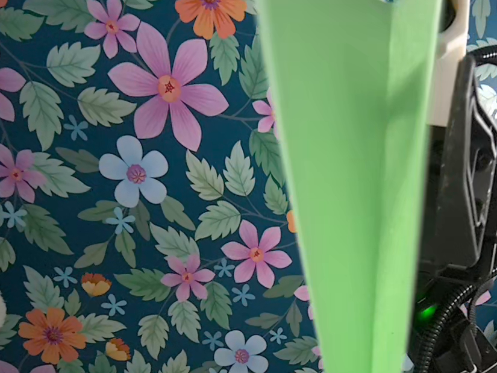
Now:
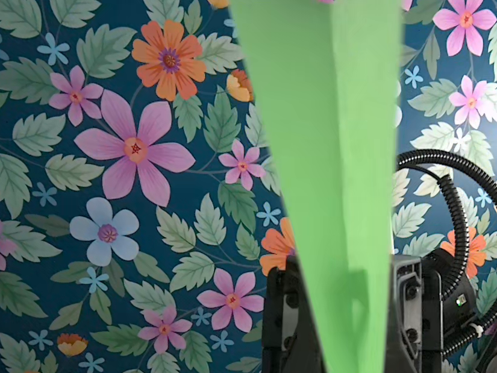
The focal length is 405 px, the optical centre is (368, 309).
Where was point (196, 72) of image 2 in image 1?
[236, 10]
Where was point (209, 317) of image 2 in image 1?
[232, 269]
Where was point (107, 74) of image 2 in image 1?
[145, 5]
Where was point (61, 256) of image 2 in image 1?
[89, 193]
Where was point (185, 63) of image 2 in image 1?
[225, 0]
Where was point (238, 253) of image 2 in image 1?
[265, 206]
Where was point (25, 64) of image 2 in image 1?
out of view
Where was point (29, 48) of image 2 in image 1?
out of view
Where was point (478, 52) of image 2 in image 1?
out of view
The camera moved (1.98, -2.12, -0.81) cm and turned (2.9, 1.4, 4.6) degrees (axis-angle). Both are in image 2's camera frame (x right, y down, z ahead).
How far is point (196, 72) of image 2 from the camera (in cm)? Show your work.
Same point in image 1: (236, 10)
Lens distortion: small, but non-square pixels can throw off triangulation
Depth ≈ 53.8 cm
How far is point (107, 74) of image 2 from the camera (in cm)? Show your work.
Same point in image 1: (145, 5)
Lens distortion: small, but non-square pixels can throw off triangulation
Depth ≈ 51.8 cm
